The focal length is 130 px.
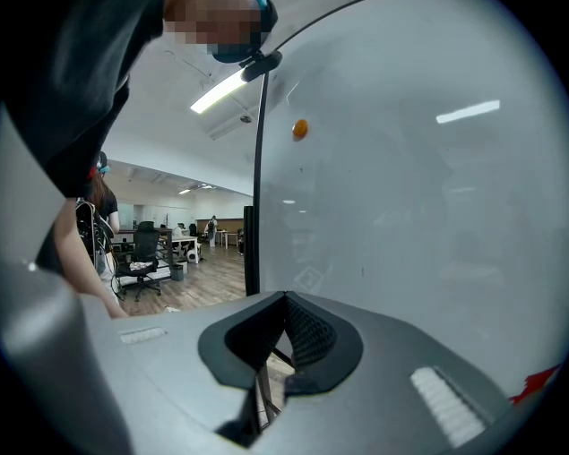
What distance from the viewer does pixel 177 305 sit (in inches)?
56.86

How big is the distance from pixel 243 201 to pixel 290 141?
4849 millimetres

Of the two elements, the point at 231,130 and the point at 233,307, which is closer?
the point at 233,307

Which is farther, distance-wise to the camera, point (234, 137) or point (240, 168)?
point (240, 168)

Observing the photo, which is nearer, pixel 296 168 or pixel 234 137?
pixel 296 168

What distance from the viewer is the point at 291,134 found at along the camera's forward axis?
21.9 cm

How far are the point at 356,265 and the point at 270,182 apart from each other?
211 millimetres

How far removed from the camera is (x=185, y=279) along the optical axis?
7.416 feet

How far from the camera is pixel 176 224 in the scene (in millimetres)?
3944

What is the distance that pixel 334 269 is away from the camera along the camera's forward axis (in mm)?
170

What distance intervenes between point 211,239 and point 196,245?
4.518 feet

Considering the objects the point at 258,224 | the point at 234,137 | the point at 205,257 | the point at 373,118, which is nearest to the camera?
the point at 373,118

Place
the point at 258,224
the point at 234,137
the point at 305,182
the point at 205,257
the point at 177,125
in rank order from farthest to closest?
the point at 205,257 > the point at 234,137 > the point at 177,125 > the point at 258,224 > the point at 305,182

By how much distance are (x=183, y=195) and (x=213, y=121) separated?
110.94 inches

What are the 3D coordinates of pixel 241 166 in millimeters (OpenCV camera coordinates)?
(-1354, -1921, 3915)

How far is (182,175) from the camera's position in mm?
2522

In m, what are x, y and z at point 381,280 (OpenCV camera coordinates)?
(0.109, 0.061, 0.129)

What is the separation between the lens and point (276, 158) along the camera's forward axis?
24.8 centimetres

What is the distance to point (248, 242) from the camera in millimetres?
295

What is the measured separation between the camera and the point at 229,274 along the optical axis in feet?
9.070

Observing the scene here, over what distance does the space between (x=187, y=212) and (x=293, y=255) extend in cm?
529.5

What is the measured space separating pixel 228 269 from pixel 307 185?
11.001ft

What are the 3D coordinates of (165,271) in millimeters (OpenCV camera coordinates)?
(-2415, 916, 2170)
